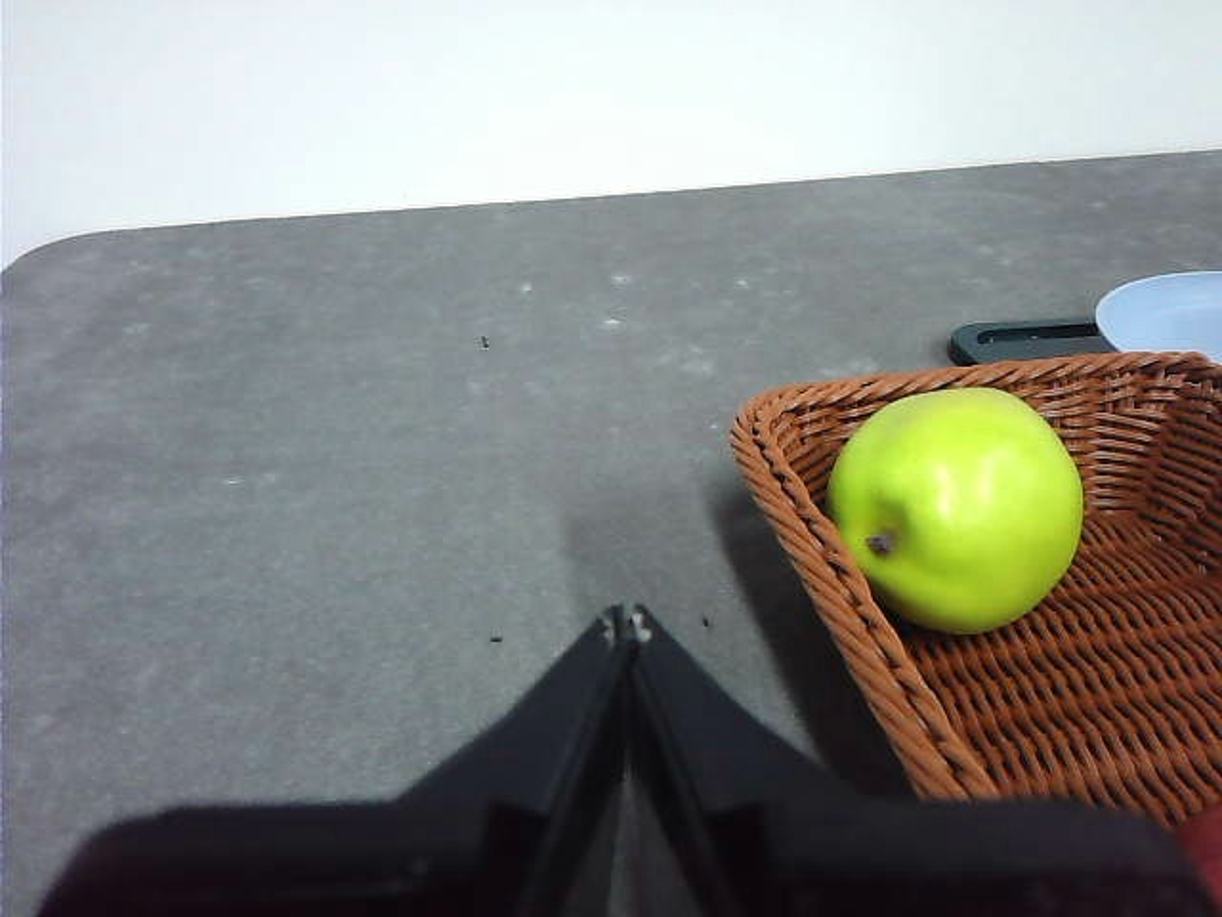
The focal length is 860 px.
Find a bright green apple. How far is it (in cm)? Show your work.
Position in the image: (955, 505)
Endpoints: (892, 403), (1030, 609)
Span in the image = sqrt((1030 - 892)**2 + (609 - 403)**2) = 248 px
Actual span ~ 7.2 cm
Distance = focal length * actual span / span in the image = 860 * 7.2 / 248 = 25.0 cm
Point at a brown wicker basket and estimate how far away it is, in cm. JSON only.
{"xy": [841, 575], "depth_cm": 22.5}
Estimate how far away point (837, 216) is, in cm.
66.8
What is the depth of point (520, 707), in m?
0.10
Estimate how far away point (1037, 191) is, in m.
0.70
